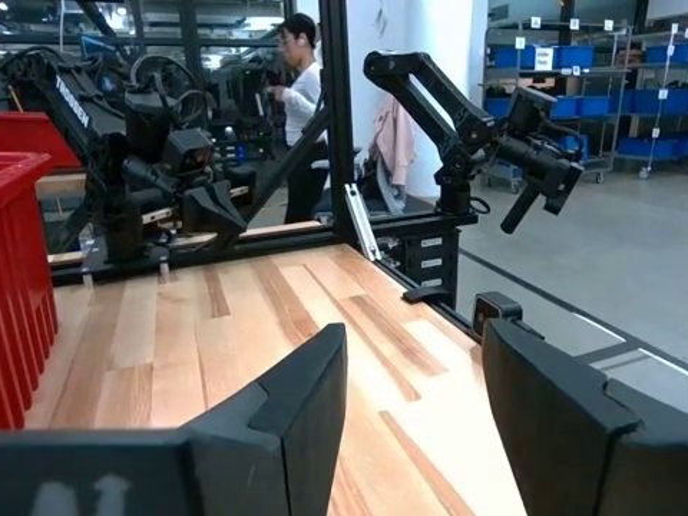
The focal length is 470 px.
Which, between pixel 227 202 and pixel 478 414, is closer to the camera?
pixel 478 414

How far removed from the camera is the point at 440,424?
0.371 m

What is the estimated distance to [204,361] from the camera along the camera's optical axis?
49.0 centimetres

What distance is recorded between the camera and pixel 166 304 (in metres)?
0.633

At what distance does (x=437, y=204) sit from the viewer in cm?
95.1

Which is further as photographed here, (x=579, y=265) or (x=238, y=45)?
(x=238, y=45)

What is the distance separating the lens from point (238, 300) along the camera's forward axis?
2.092 feet

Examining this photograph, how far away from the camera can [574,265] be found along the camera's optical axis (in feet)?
10.241

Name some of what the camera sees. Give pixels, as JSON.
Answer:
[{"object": "person", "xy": [298, 88]}]

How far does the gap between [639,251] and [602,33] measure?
2.989m

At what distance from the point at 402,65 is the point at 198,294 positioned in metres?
0.510

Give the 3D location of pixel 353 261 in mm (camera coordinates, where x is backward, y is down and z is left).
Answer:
(-761, 6, -16)

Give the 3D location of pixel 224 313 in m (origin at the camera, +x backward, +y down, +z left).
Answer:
(-0.600, 0.070, 0.151)

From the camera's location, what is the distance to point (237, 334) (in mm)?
542

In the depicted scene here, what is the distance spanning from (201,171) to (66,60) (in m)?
0.310

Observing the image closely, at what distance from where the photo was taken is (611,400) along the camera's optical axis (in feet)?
0.209

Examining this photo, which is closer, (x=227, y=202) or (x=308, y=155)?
(x=227, y=202)

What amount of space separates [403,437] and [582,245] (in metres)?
3.680
